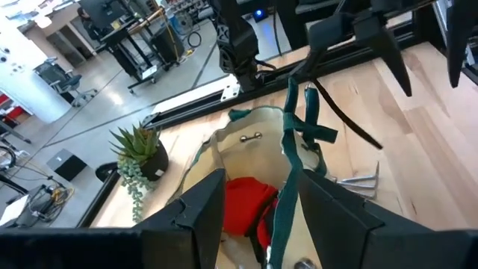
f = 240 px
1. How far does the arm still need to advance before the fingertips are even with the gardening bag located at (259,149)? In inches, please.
7.2 inches from the fingertips.
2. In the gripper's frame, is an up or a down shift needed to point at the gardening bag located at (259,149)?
You'd move down.
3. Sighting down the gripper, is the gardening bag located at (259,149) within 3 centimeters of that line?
No
